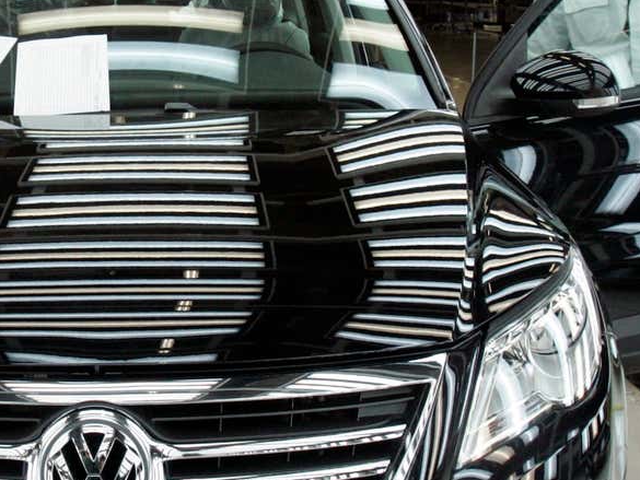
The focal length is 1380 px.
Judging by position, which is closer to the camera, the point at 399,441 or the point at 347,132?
the point at 399,441

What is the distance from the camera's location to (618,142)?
2.93 metres

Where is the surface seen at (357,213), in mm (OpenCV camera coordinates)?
(50, -36, 1956)

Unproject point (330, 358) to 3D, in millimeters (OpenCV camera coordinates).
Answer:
(12, 138, 1627)

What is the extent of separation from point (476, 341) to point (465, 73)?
434 inches

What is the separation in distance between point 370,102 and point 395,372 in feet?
3.32

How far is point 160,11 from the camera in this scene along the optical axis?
2.70 metres

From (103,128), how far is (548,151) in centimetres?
100

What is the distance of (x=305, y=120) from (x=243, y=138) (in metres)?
0.18

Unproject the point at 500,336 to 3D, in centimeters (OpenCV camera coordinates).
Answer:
(22, 12, 175)

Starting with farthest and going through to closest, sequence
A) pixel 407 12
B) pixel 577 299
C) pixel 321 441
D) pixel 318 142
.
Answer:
pixel 407 12 > pixel 318 142 > pixel 577 299 > pixel 321 441

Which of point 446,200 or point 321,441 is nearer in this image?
point 321,441

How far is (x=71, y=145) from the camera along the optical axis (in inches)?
86.8

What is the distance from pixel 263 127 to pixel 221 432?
35.2 inches

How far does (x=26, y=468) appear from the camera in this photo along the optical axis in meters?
1.52

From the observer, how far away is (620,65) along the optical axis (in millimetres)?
3356

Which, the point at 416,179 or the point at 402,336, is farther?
the point at 416,179

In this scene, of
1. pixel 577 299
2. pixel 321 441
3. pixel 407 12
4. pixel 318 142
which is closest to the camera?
pixel 321 441

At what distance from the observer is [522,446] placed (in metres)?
1.70

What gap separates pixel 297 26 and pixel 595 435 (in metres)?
1.20

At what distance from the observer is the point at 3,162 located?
6.95ft

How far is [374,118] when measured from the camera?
96.9 inches

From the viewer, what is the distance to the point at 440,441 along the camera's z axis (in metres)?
1.62
